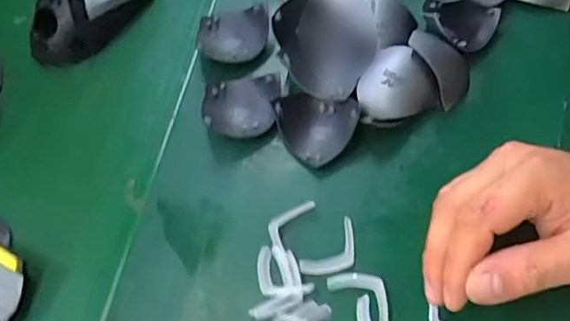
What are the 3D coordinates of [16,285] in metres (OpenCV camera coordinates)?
(-0.174, 0.082, 0.371)

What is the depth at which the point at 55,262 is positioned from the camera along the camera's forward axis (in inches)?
15.89

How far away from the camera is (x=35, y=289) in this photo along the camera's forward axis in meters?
0.40

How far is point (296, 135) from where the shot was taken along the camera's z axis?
0.40 metres

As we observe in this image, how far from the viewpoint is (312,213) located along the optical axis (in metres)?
0.37

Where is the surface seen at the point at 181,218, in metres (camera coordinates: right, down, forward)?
(-0.072, 0.041, 0.388)

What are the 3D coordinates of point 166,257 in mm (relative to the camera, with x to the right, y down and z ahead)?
(-80, 66, 375)

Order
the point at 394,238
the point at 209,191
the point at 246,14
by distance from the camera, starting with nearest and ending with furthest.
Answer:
the point at 394,238
the point at 209,191
the point at 246,14

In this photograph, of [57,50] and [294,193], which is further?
[57,50]

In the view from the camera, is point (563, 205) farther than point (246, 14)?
No

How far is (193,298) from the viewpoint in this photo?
0.36 m

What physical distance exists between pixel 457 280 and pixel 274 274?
12.6cm

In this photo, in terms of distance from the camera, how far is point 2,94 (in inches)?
18.49

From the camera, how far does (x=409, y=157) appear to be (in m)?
0.38

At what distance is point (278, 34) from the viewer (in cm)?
40.5

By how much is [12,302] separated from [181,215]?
0.12 meters

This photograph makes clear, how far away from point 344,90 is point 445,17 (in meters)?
0.11

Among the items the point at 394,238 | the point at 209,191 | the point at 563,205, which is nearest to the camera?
the point at 563,205

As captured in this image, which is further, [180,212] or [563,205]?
[180,212]

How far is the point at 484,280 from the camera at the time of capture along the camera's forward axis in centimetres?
26.6

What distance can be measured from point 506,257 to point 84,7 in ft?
1.23

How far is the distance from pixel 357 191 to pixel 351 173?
0.01m

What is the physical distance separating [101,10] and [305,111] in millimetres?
195
